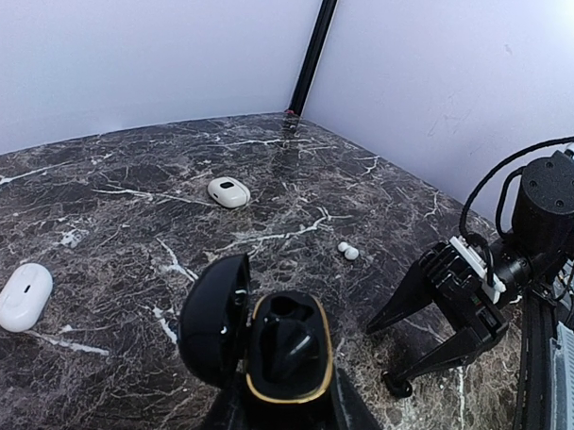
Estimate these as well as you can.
Pixel <474, 132> is at a depth of 0.689 m.
The z-distance from the camera to pixel <205, 377> is 0.069 m.
Of pixel <215, 413> and pixel <57, 90>, the one with the larger depth is pixel <57, 90>.
In this image, the depth of pixel <270, 378> is roughly 0.069 m.
Pixel <57, 90> and pixel <354, 250> are 0.509 m apart.
